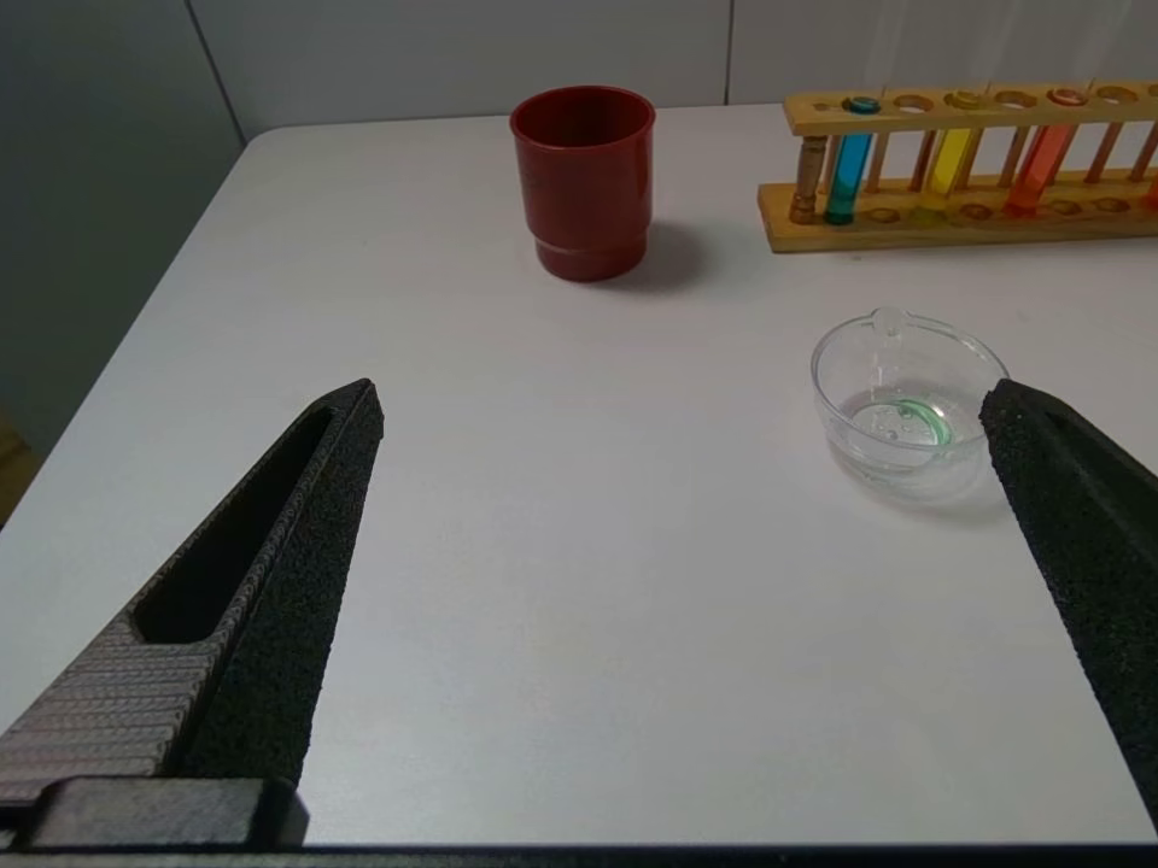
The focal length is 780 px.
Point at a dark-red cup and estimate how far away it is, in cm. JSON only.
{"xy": [578, 124], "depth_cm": 47.5}
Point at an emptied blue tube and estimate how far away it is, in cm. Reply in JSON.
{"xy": [857, 142], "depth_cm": 45.7}
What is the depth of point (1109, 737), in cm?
27.9
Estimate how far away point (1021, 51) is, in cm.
62.6
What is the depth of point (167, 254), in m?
0.751
